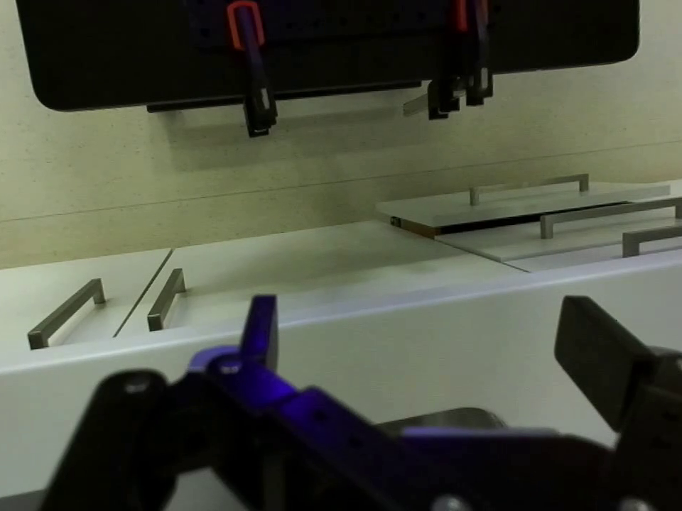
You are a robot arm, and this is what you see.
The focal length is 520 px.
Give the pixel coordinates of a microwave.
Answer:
This image doesn't seem to have a microwave in it.
Estimate the camera's range to the bench at (400, 373). (in cm) Tell me briefly.
Answer:
Around 44.2 cm.
